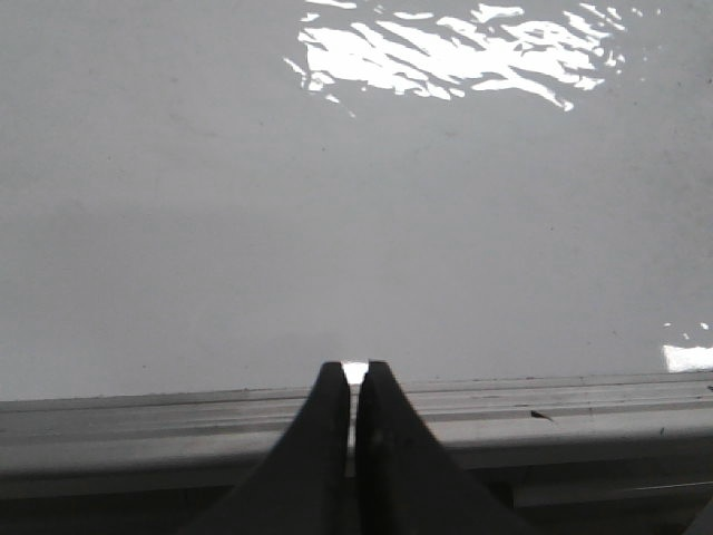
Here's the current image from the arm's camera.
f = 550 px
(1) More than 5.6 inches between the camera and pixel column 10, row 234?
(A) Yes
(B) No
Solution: A
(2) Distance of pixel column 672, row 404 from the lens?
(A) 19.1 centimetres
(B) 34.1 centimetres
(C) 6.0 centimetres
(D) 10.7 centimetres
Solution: A
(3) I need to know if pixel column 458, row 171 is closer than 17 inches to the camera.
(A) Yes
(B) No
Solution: A
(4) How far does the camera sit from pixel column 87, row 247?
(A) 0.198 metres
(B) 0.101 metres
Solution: A
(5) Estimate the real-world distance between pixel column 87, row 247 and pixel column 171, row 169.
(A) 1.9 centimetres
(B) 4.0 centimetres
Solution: B
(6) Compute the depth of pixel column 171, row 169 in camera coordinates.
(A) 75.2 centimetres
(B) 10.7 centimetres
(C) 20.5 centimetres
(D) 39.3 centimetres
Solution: C
